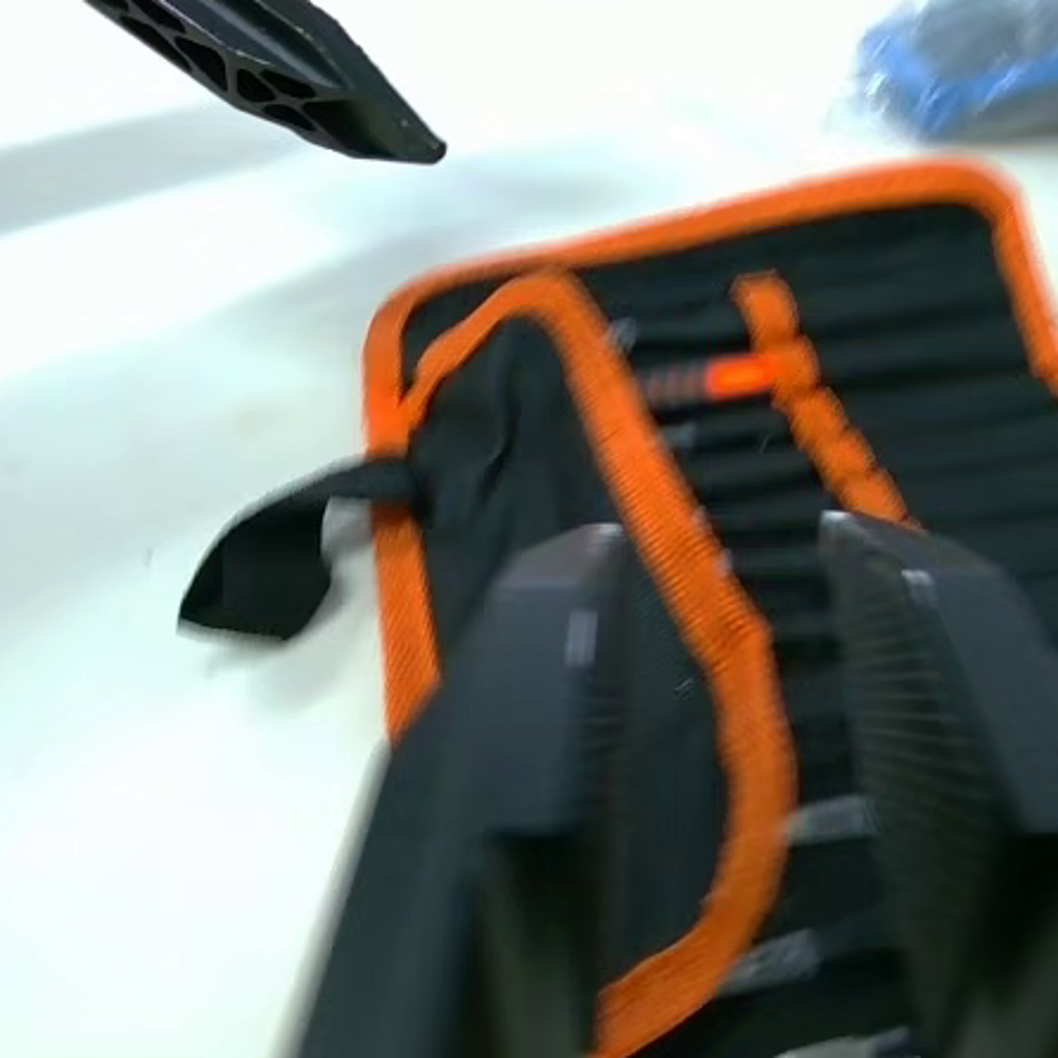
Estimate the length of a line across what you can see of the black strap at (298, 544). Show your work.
Real size ≈ 1.8 cm
Endpoints: (258, 507), (331, 573)
Size in the image = √((331 - 258)² + (573 - 507)²) = 98 px
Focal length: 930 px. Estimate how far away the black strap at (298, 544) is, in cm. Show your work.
Distance from the camera = focal length × real size / size in the image = 930 × 1.8 / 98 = 17.1 cm
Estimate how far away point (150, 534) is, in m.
0.188
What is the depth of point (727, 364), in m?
0.218
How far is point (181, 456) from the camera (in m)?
0.206
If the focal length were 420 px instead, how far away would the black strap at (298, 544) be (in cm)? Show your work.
Distance from the camera = focal length × real size / size in the image = 420 × 1.8 / 98 = 7.7 cm
